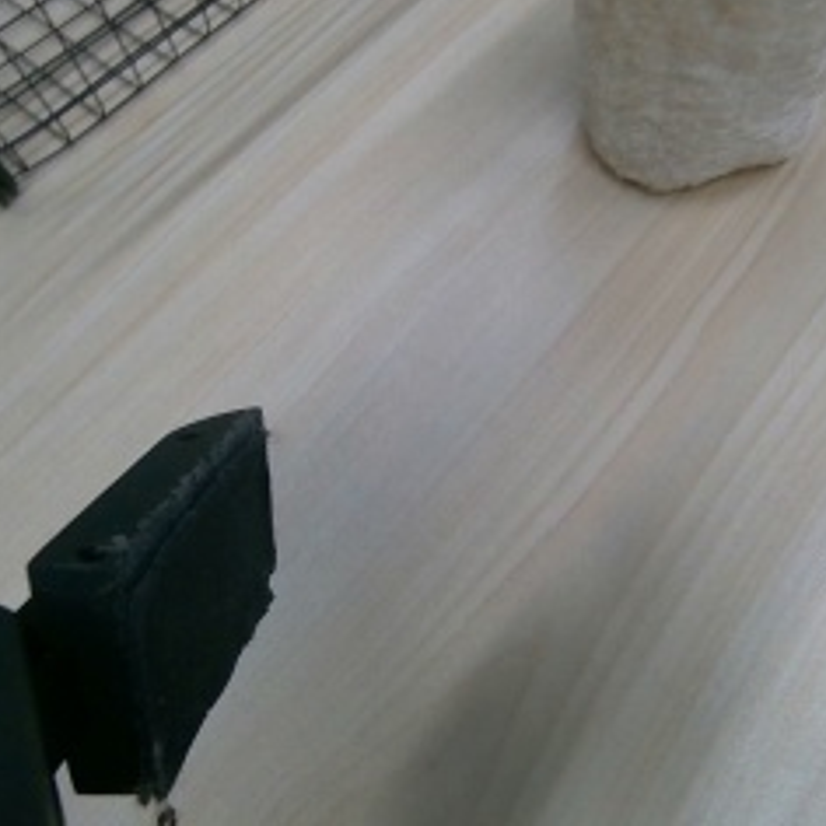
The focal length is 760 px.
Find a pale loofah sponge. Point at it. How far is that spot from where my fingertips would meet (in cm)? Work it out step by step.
Where the fingertips would meet: pixel (555, 456), depth ~ 11.4 cm
Pale loofah sponge: pixel (708, 57), depth ~ 15.8 cm
Forward = object depth - fingertip depth = 15.8 - 11.4 = 4.4 cm
Right of the fingertips ~ 3.6 cm
Down from the fingertips ~ -8.0 cm
Distance = sqrt(forward**2 + right**2 + down**2) = sqrt(4.4**2 + 3.6**2 + (-8.0)**2) = 9.8 cm
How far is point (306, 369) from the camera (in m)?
0.182
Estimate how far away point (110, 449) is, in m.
0.176
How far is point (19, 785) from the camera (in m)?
0.049
